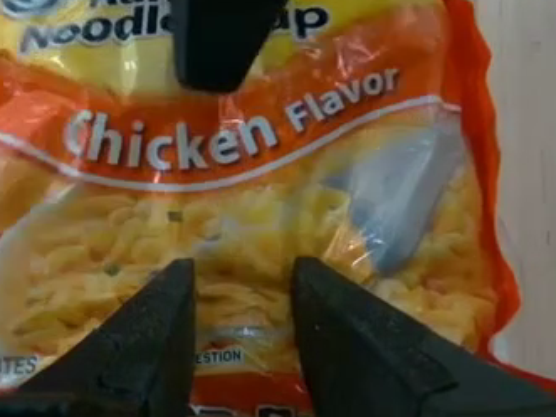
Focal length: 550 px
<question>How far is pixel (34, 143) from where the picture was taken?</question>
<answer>10.3 centimeters, roughly.</answer>
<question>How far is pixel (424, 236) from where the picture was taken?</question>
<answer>10.6 centimeters, roughly.</answer>
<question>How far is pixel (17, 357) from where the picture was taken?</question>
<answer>9.6 centimeters, roughly.</answer>
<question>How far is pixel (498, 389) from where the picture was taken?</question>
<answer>6.4 centimeters, roughly.</answer>
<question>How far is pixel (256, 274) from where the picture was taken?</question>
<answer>10.3 centimeters, roughly.</answer>
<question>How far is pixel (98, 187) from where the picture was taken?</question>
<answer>10.3 centimeters, roughly.</answer>
